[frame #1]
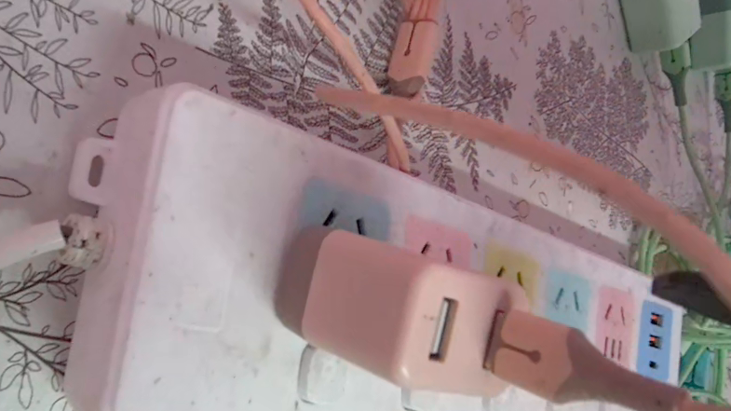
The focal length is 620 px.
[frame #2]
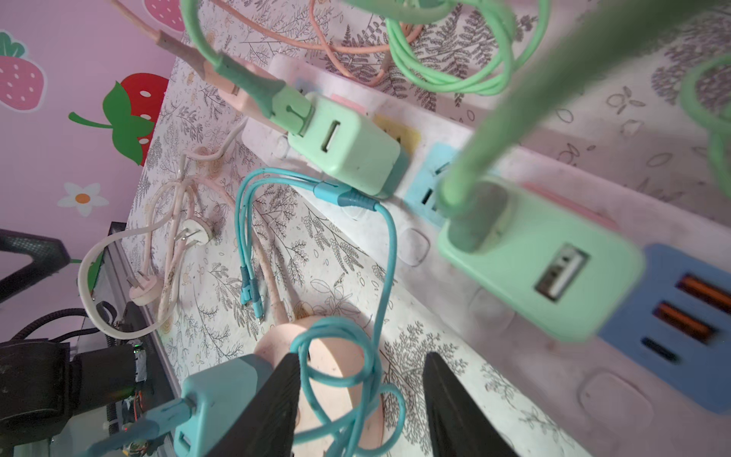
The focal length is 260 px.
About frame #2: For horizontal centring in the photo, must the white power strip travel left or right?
Left.
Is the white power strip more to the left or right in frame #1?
Left.
